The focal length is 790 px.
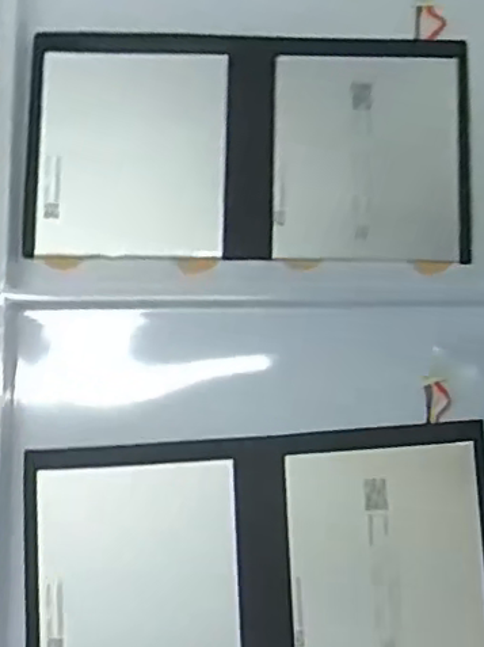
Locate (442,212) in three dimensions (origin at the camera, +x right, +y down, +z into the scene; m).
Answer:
(0.079, -0.044, 0.310)

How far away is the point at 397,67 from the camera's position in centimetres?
31.6

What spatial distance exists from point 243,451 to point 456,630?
10.5 cm

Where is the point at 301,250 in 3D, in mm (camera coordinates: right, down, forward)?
(24, -29, 312)

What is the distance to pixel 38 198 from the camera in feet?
1.05

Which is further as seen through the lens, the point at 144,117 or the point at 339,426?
the point at 144,117

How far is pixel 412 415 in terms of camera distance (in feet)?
1.00

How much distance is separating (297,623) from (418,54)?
0.23 m

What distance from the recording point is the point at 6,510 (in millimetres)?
305

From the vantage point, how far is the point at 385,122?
31.4 centimetres

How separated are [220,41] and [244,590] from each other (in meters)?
0.22

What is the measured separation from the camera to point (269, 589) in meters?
0.30

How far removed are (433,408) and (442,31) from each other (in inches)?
6.03

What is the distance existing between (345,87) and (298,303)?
89 millimetres

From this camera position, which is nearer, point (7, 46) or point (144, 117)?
point (7, 46)

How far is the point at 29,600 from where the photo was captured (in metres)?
0.30

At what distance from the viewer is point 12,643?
11.83 inches

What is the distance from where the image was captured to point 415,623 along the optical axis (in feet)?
0.97

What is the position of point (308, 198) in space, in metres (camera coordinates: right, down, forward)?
(0.026, -0.049, 0.313)

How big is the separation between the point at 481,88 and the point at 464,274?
0.251 ft
